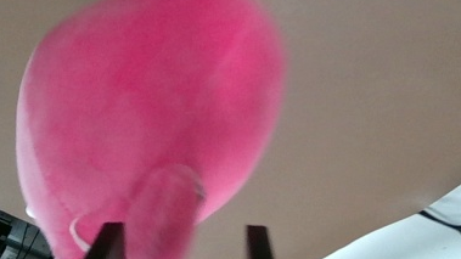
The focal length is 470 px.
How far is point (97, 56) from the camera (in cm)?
22.1
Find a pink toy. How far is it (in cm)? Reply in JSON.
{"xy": [149, 106], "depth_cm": 20.7}
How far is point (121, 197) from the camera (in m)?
0.192
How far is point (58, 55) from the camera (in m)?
0.225
